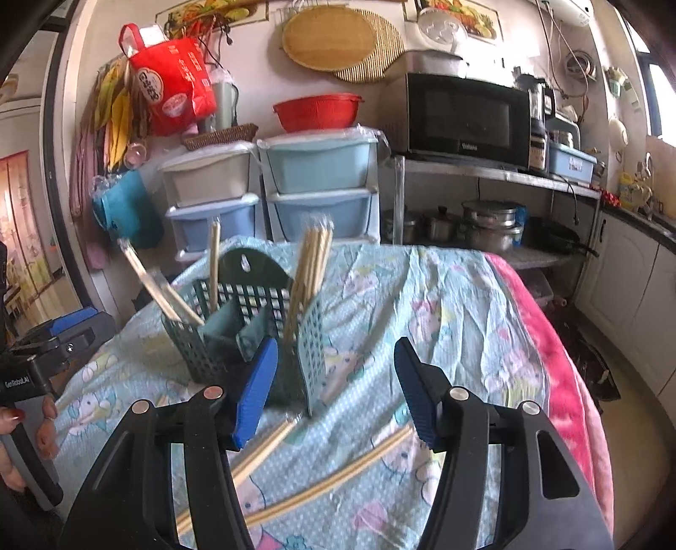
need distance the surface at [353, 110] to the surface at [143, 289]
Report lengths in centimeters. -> 118.4 centimeters
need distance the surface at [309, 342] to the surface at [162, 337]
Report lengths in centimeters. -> 29.7 centimeters
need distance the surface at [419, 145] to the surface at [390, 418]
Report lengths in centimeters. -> 69.6 centimeters
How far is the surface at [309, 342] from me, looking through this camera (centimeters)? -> 23.4 centimeters
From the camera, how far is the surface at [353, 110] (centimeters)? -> 67.8 centimeters
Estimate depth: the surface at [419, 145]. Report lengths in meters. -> 0.654 meters
